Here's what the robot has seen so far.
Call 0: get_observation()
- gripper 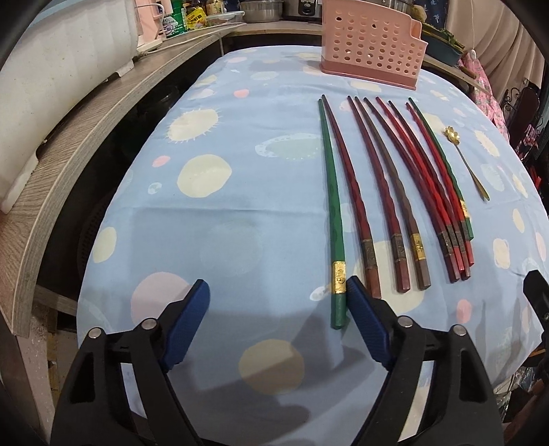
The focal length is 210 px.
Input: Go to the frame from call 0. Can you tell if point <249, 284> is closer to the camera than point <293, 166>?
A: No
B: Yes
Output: B
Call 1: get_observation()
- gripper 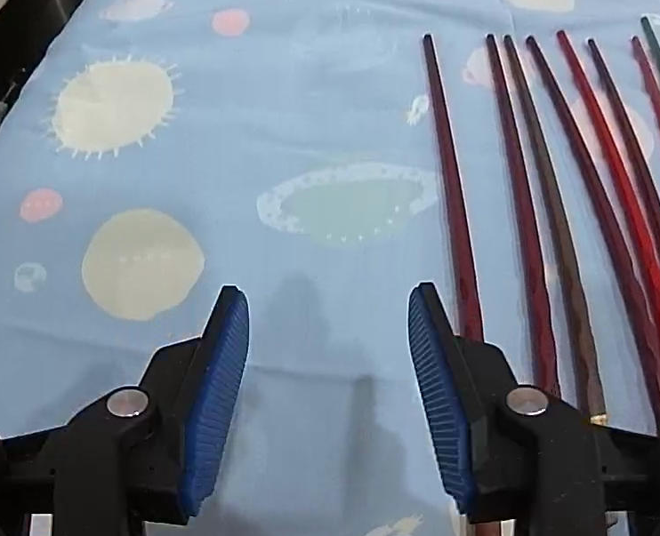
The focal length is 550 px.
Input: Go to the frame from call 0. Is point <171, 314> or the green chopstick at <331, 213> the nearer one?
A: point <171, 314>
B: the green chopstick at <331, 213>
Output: A
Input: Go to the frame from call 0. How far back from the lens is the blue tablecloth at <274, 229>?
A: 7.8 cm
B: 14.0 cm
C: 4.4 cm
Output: B
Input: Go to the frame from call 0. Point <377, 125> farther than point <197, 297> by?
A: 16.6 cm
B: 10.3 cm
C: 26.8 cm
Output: B
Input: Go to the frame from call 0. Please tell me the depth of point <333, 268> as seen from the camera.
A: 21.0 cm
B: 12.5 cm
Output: B
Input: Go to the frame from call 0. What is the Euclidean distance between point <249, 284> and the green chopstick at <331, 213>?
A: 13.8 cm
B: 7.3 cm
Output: B
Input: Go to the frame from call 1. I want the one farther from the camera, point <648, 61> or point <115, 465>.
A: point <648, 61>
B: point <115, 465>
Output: A
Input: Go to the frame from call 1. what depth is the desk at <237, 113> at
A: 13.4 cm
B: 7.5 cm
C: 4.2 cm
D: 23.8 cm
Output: D
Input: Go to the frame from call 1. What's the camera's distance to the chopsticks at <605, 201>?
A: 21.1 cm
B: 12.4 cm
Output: A
